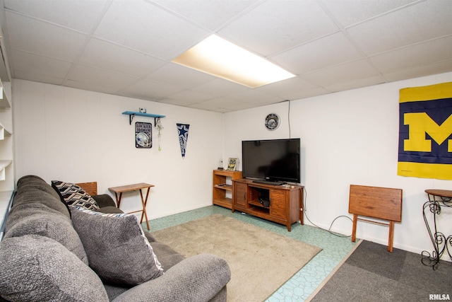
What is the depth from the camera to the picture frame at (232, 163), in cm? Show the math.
Opposite edges: (232, 157), (232, 170)
Physical span across the view ≈ 31.0 cm
Span in the image = 170 - 157 = 13 px
Focal length ≈ 210 px
Distance from the camera = focal length · physical span / span in the image = 210 · 31.0 / 13 = 500.8 cm
